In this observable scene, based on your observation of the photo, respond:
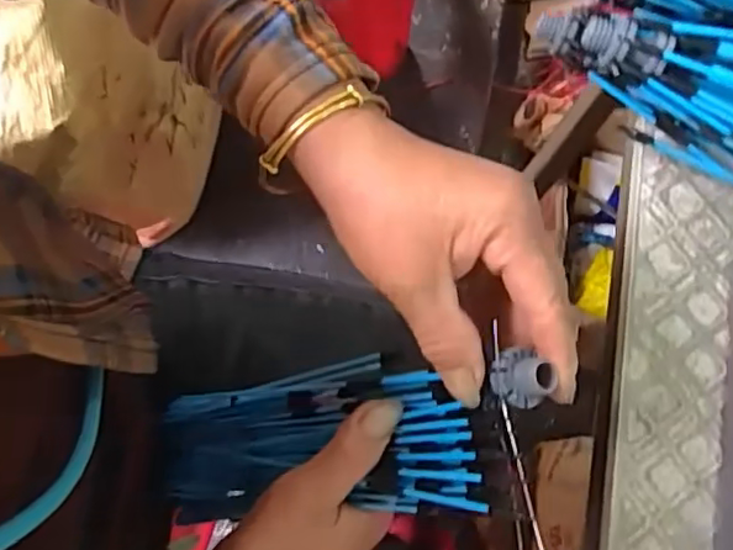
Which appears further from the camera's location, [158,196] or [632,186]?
[158,196]

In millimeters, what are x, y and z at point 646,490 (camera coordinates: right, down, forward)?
(130, 100, 331)

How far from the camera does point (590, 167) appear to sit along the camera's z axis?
1027mm

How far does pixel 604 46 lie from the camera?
0.33m

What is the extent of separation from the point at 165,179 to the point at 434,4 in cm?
72.0

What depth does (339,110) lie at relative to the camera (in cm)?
28.3

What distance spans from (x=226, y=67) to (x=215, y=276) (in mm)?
250

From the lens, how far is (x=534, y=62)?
1.15m

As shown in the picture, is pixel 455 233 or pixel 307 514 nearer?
pixel 455 233

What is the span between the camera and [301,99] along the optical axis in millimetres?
280

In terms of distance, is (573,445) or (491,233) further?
(573,445)

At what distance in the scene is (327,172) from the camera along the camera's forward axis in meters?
0.28

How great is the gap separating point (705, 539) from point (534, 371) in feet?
0.44

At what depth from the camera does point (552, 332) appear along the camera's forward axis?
27.1 centimetres

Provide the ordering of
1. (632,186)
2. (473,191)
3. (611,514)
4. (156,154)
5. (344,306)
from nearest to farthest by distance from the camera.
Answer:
1. (473,191)
2. (611,514)
3. (632,186)
4. (344,306)
5. (156,154)

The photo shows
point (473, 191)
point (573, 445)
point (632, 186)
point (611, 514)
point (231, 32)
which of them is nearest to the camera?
point (473, 191)

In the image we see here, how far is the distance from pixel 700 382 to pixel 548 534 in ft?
2.20

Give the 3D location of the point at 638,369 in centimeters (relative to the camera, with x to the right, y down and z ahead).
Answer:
(13.2, 4.6, 34.7)

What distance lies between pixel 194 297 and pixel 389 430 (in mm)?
242

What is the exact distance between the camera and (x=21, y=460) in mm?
281

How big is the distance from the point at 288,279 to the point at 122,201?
258 mm

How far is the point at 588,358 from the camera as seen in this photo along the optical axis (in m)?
1.04

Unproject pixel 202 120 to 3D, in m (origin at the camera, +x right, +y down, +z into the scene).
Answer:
(-0.192, -0.182, 0.836)
